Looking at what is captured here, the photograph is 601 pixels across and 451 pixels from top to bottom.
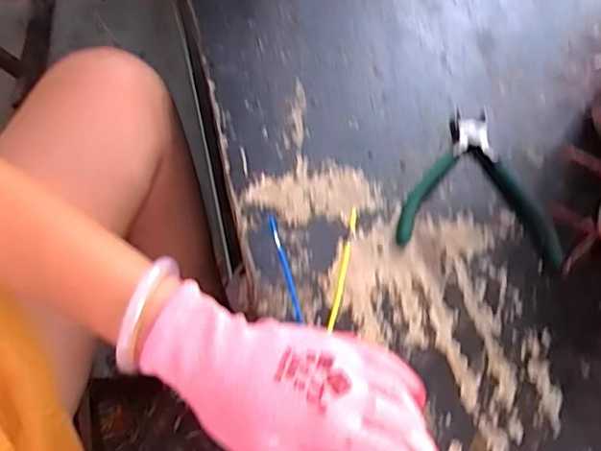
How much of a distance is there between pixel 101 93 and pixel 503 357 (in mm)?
389

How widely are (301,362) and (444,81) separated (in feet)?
1.06

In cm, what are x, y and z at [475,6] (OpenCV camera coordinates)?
(17.3, -21.7, 59.0)

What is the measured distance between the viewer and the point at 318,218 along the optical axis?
1.522ft

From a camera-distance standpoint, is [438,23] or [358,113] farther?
[438,23]

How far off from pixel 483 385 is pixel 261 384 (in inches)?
7.15

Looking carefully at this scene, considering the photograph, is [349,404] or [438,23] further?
[438,23]

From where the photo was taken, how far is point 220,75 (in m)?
0.52

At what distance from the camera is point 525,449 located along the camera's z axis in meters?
0.40

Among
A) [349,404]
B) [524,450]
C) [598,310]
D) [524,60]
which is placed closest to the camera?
[349,404]

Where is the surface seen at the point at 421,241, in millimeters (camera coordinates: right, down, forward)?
(95, 12, 466)

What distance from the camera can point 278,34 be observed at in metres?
0.54

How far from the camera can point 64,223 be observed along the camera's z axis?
1.185 feet

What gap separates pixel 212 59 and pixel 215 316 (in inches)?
10.70

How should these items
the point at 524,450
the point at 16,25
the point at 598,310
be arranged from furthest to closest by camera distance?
the point at 16,25 → the point at 598,310 → the point at 524,450

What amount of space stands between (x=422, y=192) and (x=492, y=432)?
0.619 feet

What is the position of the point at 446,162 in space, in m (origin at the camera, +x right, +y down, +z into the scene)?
(0.123, -0.053, 0.502)

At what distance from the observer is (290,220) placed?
45.7cm

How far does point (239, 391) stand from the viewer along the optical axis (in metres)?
0.32

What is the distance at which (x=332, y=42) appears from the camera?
0.54 metres

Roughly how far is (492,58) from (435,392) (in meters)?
0.33

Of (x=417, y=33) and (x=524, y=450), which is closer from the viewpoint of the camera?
(x=524, y=450)

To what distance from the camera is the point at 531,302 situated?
1.486 feet
